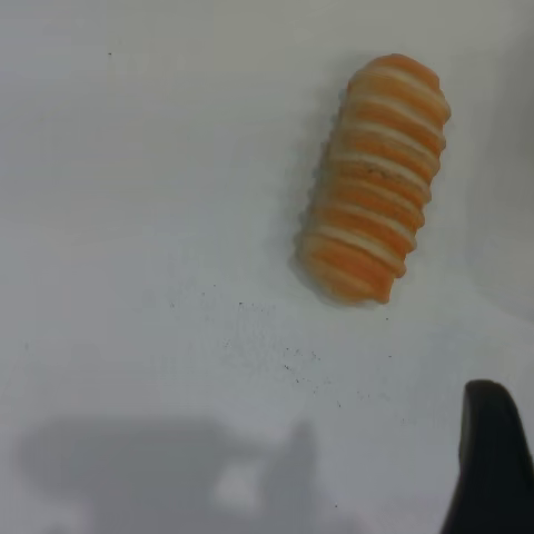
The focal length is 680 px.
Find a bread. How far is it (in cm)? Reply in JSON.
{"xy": [376, 209], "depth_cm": 32.1}
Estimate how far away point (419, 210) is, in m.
0.338
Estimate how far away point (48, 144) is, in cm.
34.3
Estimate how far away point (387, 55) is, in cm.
36.0
